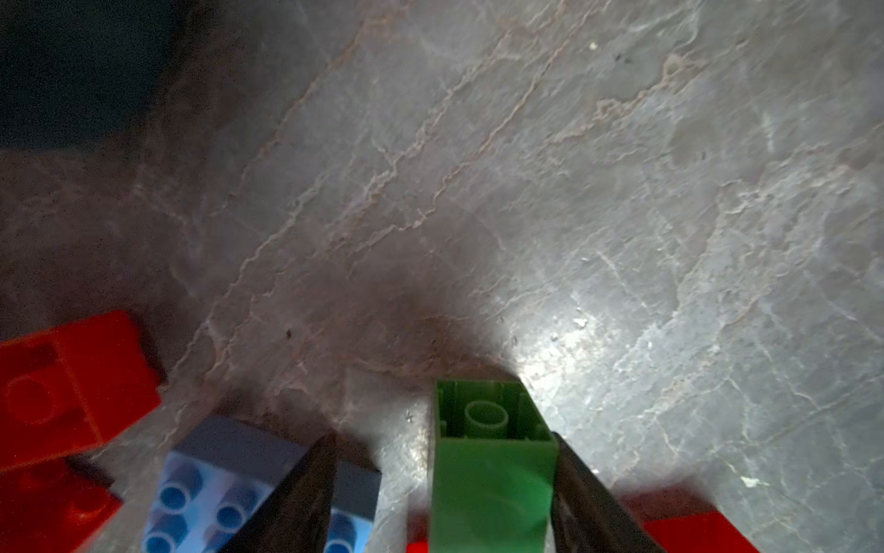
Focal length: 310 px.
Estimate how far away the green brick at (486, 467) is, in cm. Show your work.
Actual span: about 3.1 cm
Edge pixels: (433, 465), (554, 471)
Apparent span = sqrt((554 - 433)^2 + (471 - 465)^2) = 121 px
Distance = focal length * actual span / apparent span = 310 * 3.1 / 121 = 7.9 cm
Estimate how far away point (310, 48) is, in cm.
9.1
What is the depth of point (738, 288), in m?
0.11
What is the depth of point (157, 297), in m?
0.10
